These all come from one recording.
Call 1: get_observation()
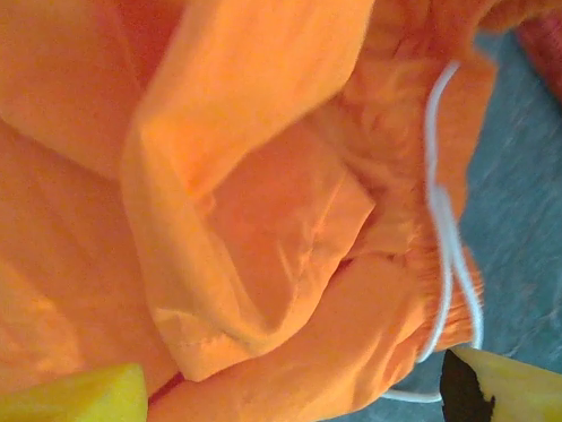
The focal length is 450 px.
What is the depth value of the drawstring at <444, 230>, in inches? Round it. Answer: Roughly 9 in.
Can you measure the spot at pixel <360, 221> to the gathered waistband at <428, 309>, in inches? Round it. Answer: Roughly 2 in in a straight line.
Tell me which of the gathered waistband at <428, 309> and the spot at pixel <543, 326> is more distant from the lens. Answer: The spot at pixel <543, 326>, it's more distant.
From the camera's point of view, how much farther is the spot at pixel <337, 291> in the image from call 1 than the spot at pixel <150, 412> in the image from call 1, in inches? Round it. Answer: The spot at pixel <337, 291> in the image from call 1 is 1 in farther back.
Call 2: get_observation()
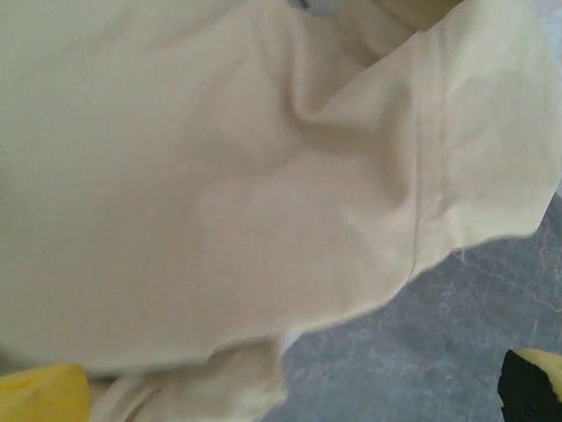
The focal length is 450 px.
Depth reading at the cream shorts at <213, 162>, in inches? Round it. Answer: That's 8 in.
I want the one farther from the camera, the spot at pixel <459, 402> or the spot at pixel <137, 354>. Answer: The spot at pixel <459, 402> is deeper.
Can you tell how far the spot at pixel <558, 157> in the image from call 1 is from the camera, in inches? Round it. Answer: 12 in or so.
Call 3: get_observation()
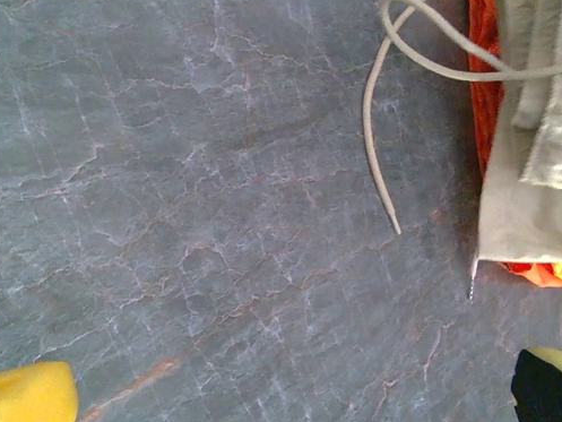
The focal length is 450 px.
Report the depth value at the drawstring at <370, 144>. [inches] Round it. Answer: Roughly 12 in from the viewpoint.
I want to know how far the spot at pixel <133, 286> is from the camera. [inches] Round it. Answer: I'd say 7 in.
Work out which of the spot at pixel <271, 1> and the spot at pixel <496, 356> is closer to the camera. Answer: Going with the spot at pixel <271, 1>.
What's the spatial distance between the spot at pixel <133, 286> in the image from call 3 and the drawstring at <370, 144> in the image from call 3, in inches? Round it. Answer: About 7 in apart.
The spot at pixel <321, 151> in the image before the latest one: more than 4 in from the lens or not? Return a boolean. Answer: true
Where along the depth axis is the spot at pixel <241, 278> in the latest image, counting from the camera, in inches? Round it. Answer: Its depth is about 9 in.
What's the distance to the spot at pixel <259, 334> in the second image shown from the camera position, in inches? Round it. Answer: Roughly 6 in from the viewpoint.
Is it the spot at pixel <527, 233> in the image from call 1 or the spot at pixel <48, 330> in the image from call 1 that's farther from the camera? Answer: That would be the spot at pixel <527, 233> in the image from call 1.
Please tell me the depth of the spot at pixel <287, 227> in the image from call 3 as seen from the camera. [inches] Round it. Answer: About 10 in.
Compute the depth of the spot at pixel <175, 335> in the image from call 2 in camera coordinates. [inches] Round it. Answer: 6 in from the camera.
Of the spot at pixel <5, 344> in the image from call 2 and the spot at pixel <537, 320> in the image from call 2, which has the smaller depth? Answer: Going with the spot at pixel <5, 344> in the image from call 2.
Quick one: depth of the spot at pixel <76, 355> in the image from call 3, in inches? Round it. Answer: It's about 7 in away.
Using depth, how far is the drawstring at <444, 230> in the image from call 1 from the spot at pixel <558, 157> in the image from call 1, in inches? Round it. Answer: Straight line: 6 in.
